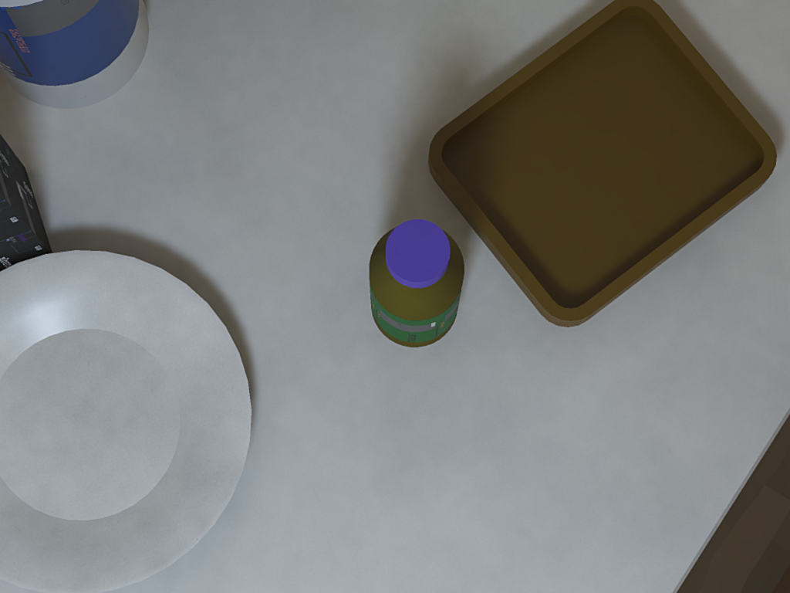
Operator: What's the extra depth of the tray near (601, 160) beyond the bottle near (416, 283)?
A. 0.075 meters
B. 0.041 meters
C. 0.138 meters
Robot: C
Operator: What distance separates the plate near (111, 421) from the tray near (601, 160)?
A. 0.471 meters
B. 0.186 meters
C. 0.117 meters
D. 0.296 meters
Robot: D
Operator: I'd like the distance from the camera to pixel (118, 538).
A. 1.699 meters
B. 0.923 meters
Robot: B
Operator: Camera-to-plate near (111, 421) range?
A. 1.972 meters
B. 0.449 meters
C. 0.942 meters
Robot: C
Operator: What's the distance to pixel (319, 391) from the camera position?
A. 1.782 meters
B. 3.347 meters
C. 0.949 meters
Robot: C
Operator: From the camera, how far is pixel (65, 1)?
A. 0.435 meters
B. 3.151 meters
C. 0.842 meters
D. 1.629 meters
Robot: C
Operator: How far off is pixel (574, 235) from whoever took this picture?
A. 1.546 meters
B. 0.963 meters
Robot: B
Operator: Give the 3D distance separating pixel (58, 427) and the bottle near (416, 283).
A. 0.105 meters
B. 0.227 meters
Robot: B
